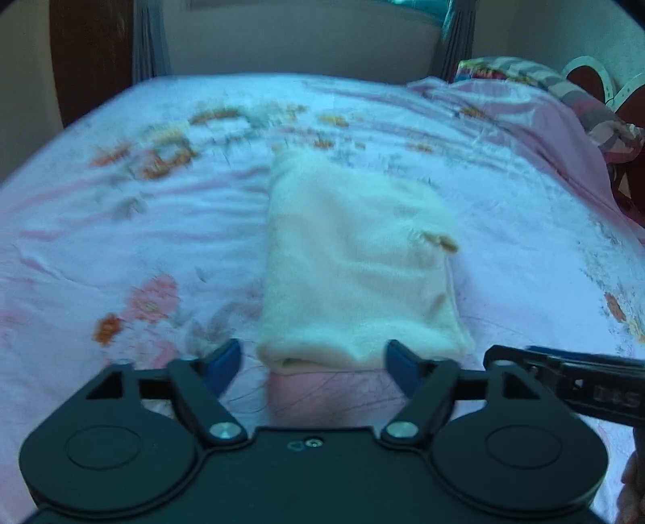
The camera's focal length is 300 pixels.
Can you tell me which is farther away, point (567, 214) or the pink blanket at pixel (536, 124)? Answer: the pink blanket at pixel (536, 124)
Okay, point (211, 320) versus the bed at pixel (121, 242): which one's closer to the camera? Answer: point (211, 320)
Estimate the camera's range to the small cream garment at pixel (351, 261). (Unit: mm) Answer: roughly 269 millimeters
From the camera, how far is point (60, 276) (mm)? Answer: roughly 253 millimeters
